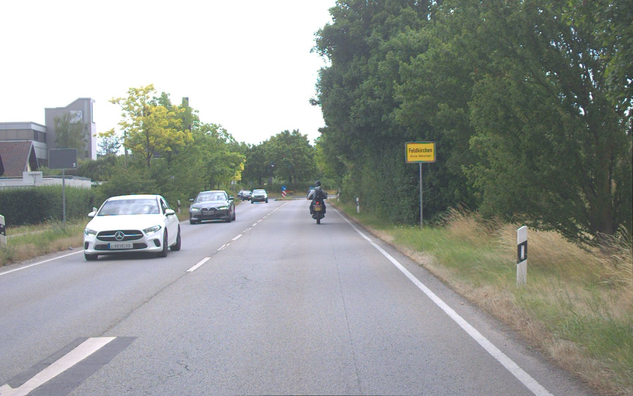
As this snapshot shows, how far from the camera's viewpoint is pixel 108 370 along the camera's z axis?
918 cm

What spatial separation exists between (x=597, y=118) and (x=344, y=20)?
26.6 meters

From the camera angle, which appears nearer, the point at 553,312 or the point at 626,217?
the point at 553,312

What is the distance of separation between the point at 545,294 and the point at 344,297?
2.76 m

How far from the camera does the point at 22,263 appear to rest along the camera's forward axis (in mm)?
23986

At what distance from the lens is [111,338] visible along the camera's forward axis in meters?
11.1

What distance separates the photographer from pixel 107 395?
8.13 m

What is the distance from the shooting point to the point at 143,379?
8.81 m

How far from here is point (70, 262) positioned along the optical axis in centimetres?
2394

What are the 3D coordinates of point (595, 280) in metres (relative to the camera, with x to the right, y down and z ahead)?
(3.91, 1.18, 15.69)

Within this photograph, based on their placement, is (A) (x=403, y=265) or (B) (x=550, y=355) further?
(A) (x=403, y=265)

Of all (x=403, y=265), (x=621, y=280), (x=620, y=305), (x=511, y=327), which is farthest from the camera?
(x=403, y=265)

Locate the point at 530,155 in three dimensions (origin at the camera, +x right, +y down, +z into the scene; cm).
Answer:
(384, -68, 2010)

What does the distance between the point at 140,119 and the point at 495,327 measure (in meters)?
49.5

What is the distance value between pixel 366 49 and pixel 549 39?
26.9 metres

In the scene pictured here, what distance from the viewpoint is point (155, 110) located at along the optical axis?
6017 centimetres

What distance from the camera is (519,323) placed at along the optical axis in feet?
40.1

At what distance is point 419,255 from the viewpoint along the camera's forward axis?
2374 centimetres

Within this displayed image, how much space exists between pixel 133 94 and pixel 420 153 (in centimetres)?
2762

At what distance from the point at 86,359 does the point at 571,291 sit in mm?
7304

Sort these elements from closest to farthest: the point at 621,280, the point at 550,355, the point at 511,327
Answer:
the point at 550,355
the point at 511,327
the point at 621,280

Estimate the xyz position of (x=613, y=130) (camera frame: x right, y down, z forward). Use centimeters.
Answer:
(486, -103, 1834)

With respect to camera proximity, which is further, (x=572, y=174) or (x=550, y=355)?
(x=572, y=174)
